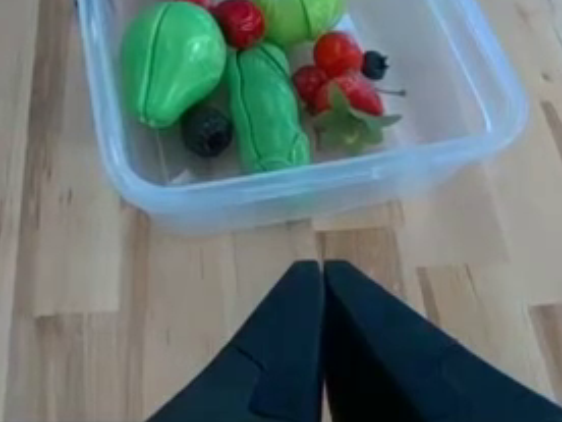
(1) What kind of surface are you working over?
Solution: A light wooden surface
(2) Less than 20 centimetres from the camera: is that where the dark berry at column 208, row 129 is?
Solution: no
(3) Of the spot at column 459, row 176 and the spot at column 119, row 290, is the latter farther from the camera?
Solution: no
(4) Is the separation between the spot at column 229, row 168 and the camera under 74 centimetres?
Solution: yes
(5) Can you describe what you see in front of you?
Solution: A clear plastic container holds a mix of toy-like fruits and vegetables, including a green pear shape, a long green piece, and some small red and dark berries. It rests on a light wooden surface. The dark tips of my gripper reach in from the bottom of the view.
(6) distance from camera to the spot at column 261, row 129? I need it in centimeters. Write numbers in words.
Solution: thirty centimetres
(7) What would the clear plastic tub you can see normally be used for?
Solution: It is normally used for storing or carrying things such as food or small items.
